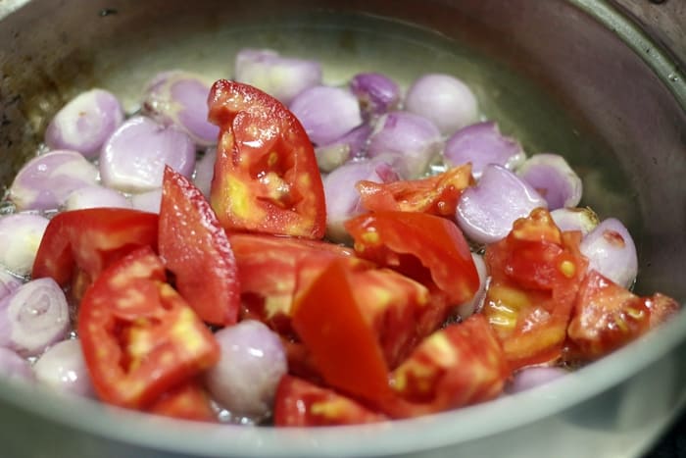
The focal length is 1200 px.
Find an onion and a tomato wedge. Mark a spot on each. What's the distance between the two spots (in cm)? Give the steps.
Onion: pixel (247, 369), depth ≈ 31.7 cm
Tomato wedge: pixel (198, 251), depth ≈ 33.5 cm
Difference in the image plane ≈ 3.4 cm
Depth difference = 33.5 - 31.7 = 1.8 cm
Straight-line distance = √(difference in the image plane² + depth difference²) = √(3.4² + 1.8²) = 3.8 cm
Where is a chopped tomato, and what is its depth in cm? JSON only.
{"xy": [141, 332], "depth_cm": 31.5}
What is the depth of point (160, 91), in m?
0.42
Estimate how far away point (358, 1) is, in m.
0.44
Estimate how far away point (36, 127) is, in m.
0.41
